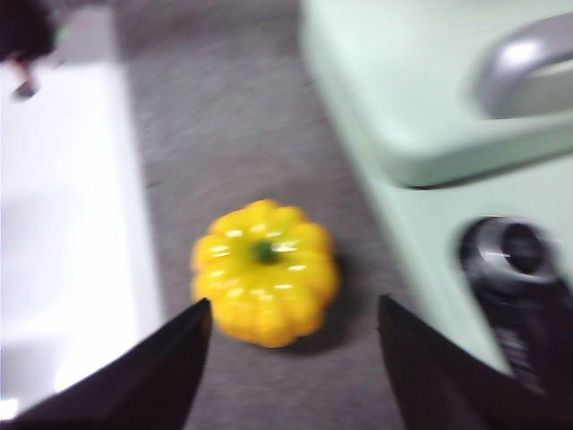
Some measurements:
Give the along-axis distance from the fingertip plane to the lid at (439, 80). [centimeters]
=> About 12 cm
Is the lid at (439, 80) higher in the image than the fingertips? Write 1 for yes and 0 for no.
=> 1
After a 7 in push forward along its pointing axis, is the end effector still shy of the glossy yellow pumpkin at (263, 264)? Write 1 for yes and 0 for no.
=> 0
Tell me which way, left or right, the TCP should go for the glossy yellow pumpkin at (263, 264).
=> Left
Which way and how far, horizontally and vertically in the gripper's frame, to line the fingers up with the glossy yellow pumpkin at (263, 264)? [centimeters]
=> Left: 2 cm, down: 3 cm
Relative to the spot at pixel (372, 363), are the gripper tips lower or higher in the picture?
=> Higher
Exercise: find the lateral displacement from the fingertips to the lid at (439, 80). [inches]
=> Right: 3 in
